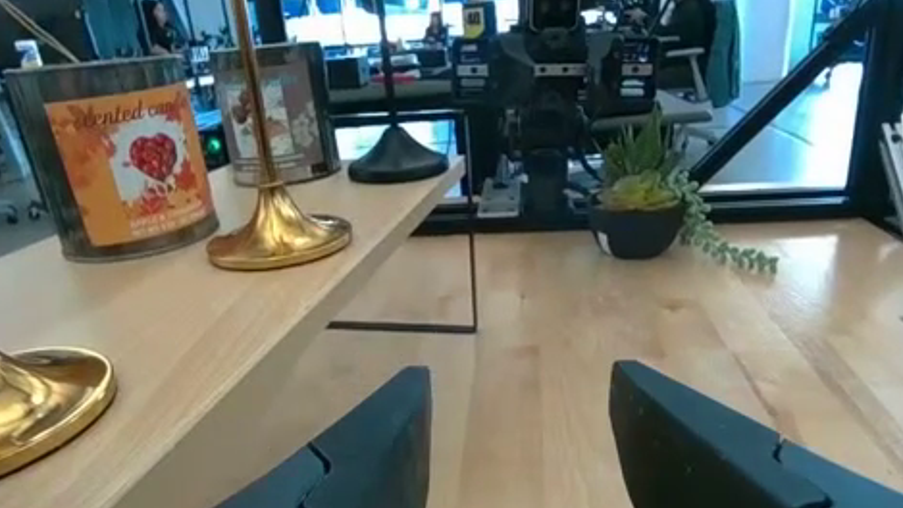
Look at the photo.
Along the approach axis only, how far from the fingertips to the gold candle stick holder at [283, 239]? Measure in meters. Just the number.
0.164
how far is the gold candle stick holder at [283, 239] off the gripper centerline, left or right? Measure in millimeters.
left: 86
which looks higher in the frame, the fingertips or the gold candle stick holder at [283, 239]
the gold candle stick holder at [283, 239]
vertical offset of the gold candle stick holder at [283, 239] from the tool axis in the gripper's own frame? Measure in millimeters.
down: 22
